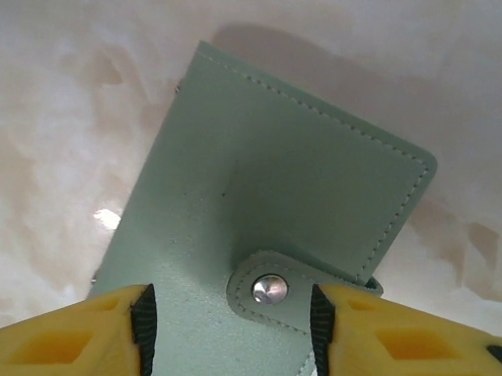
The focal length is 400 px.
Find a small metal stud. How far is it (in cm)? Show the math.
Pixel: (270, 286)
Edges: (252, 289), (288, 289)
Apparent size = 288 − 252 = 36 px
Real size ≈ 1.0 cm
Depth = focal length × real size / apparent size = 400 × 1.0 / 36 = 11.1 cm
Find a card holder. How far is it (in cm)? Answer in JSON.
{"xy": [266, 178], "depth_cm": 11.1}
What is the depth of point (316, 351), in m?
0.092
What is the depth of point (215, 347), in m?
0.122
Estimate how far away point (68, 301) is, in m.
0.152
